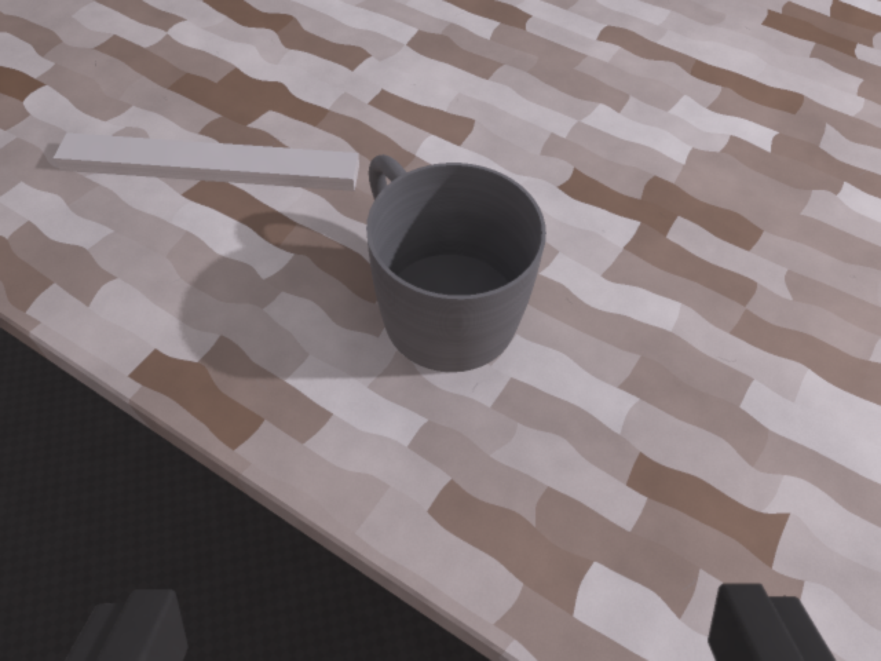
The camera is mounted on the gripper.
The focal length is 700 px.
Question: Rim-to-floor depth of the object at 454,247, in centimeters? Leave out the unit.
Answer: 6.9

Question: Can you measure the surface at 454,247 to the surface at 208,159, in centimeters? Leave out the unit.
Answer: 17.7

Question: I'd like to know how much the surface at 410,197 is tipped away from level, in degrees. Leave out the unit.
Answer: 89

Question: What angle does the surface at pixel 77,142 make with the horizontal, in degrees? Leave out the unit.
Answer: 0

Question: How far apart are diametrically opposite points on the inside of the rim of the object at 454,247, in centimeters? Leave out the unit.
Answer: 8.5

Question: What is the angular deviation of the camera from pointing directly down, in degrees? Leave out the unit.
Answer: 33

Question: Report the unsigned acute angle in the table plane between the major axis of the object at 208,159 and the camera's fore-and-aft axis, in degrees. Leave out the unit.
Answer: 88

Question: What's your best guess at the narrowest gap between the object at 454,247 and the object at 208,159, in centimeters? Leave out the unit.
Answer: 3.8

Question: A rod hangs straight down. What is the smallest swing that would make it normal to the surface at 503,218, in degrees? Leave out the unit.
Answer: 87

